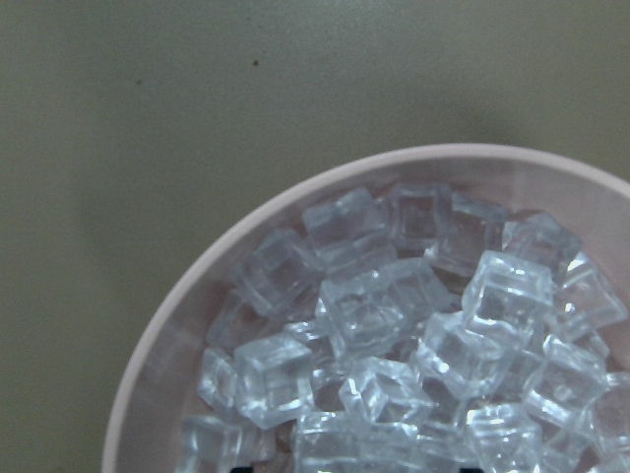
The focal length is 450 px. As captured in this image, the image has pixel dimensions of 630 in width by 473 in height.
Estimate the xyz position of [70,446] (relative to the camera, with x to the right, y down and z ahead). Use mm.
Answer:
(-121, 105, 224)

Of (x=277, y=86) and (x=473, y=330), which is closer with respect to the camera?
(x=473, y=330)

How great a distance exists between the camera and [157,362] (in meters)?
0.154

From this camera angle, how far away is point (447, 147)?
0.715 ft

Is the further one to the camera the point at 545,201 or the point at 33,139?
the point at 33,139

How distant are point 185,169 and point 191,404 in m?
0.105

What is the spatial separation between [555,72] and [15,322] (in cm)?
28.6

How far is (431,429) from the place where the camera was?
0.166 meters

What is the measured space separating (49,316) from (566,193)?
0.229m

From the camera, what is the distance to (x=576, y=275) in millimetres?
165

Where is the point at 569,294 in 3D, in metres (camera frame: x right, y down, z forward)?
(0.093, 0.022, 0.166)

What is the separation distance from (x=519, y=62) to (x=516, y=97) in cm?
1.6

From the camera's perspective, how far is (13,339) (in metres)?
0.219

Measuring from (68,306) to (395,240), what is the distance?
161 mm

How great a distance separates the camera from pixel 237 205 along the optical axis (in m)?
0.218

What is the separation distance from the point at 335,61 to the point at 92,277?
154mm

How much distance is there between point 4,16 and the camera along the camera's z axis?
0.207 metres

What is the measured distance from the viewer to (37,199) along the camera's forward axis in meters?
0.214

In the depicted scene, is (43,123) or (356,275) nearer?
(356,275)

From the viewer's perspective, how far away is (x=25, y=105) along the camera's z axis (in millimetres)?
210

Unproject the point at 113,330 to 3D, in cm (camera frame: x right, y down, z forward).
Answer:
(-9.8, 4.6, 22.0)
